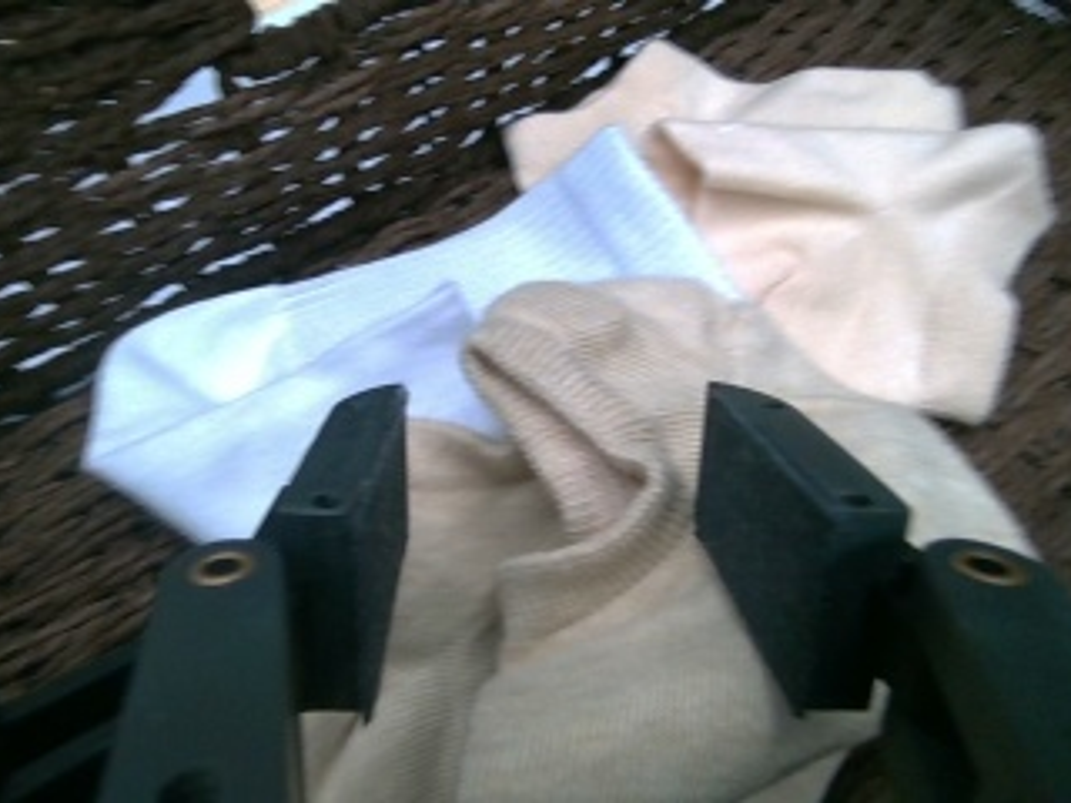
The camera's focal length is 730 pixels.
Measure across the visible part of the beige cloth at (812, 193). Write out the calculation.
Physical size ≈ 11.9 cm
Edge pixels: (606, 90), (1010, 292)
Size in the image = sqrt((1010 - 606)^2 + (292 - 90)^2) = 452 px
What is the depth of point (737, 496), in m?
0.085
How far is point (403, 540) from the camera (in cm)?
11.7
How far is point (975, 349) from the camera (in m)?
0.163
